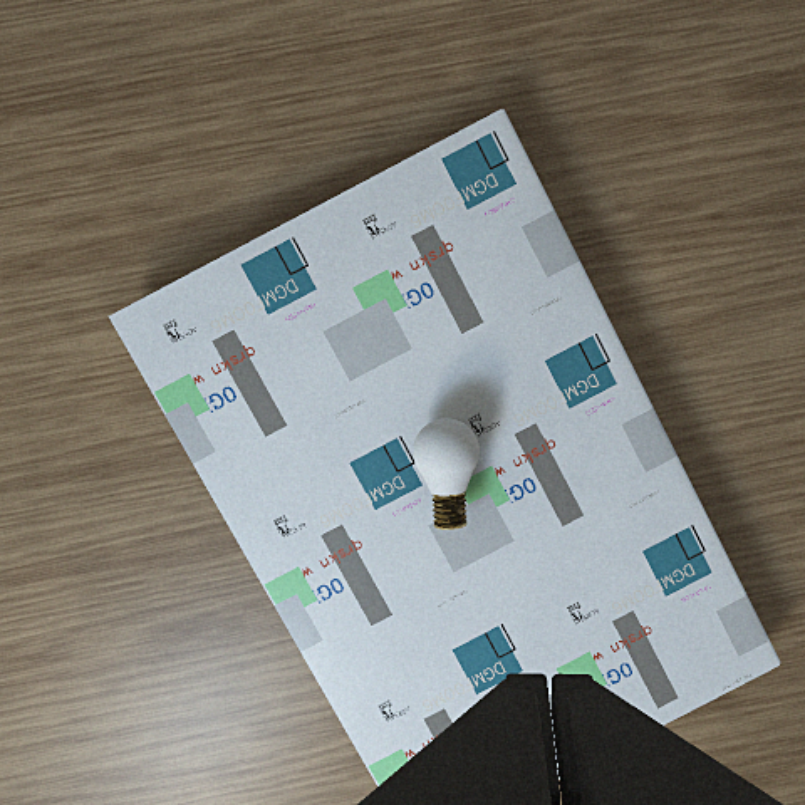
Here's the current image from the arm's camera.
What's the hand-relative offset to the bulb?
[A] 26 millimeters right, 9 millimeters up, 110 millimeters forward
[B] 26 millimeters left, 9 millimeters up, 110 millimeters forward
B
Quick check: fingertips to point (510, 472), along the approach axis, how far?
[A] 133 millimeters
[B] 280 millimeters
A
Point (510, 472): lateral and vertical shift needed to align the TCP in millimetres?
5 millimeters left, 1 millimeter up
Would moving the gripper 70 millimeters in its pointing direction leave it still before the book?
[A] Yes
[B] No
A
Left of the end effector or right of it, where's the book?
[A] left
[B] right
A
